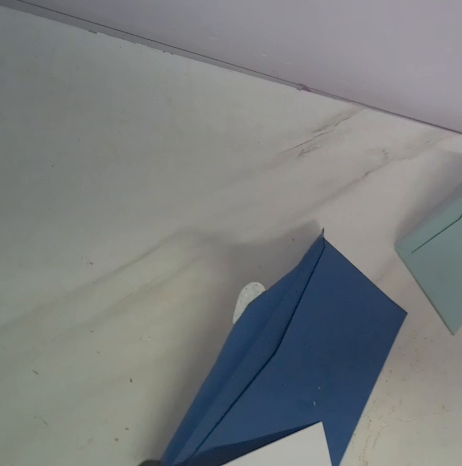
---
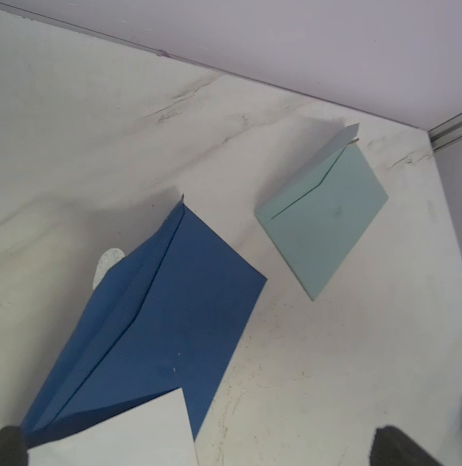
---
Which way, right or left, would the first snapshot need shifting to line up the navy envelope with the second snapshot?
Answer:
left
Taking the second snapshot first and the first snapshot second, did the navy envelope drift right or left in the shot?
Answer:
right
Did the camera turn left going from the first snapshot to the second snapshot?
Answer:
no
